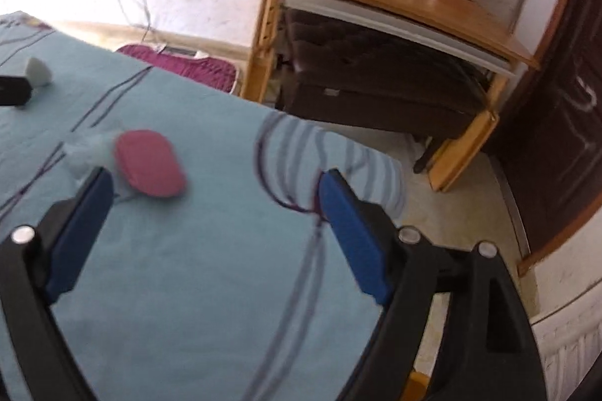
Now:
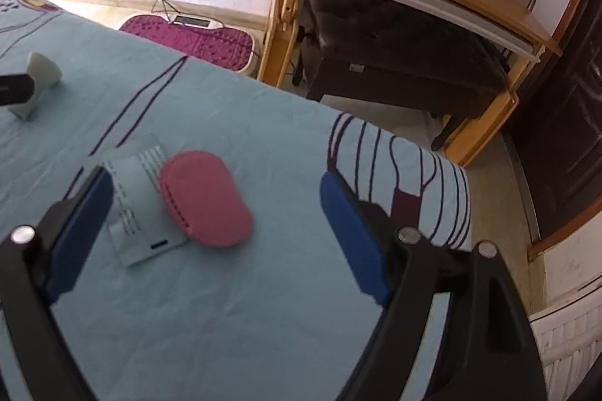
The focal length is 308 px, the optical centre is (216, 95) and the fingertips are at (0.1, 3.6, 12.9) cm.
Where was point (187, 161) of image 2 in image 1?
[138, 136]
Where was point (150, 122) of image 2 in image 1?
[116, 112]
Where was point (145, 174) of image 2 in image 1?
[107, 146]
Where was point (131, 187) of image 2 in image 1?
[95, 154]
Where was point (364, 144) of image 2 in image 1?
[294, 135]
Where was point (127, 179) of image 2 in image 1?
[93, 148]
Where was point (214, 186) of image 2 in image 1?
[157, 155]
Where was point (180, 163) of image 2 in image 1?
[133, 136]
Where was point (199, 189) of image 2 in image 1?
[145, 156]
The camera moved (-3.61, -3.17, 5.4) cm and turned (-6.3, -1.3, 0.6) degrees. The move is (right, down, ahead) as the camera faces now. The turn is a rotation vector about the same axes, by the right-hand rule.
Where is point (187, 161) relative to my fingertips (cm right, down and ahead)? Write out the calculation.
In image 1: (138, 136)
Lens distortion: small
Corrected for the turn = (138, 136) rotated by (6.3, 1.3, -0.6) degrees = (146, 103)
Disparity in y = 103 − 161 = -58 px
Pixels from centre = 103 − 95 = 8 px
Depth = (focal length × move down − pixels from centre × move ahead) / disparity = (308 × (-3.17) − 8 × 5.4) / (-58) = (-976.36 − 43.2) / (-58) = -1019.56 / (-58) = 17.6 cm
Right of the camera = (x − centre x) × depth / focal length = (187 − 216) × 17.6 / 308 = -1.7 cm
Down from the camera = (y − centre y) × depth / focal length = (161 − 95) × 17.6 / 308 = 3.8 cm
From the fingertips = (right, down, depth) − fingertips = (-1.7, 3.8, 17.6) − (0.1, 3.6, 12.9) = (-1.8, 0.2, 4.7) cm
Is that point where the fingertips would close? no
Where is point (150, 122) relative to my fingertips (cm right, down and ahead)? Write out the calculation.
In image 1: (116, 112)
Lens distortion: small
Corrected for the turn = (116, 112) rotated by (6.3, 1.3, -0.6) degrees = (124, 79)
Disparity in y = 79 − 122 = -43 px
Pixels from centre = 79 − 95 = -16 px
Depth = (focal length × move down − pixels from centre × move ahead) / disparity = (308 × (-3.17) − (-16) × 5.4) / (-43) = (-976.36 − (-86.4)) / (-43) = -889.96 / (-43) = 20.7 cm
Right of the camera = (x − centre x) × depth / focal length = (150 − 216) × 20.7 / 308 = -4.4 cm
Down from the camera = (y − centre y) × depth / focal length = (122 − 95) × 20.7 / 308 = 1.8 cm
From the fingertips = (right, down, depth) − fingertips = (-4.4, 1.8, 20.7) − (0.1, 3.6, 12.9) = (-4.5, -1.8, 7.8) cm
Is that point where the fingertips would close? no
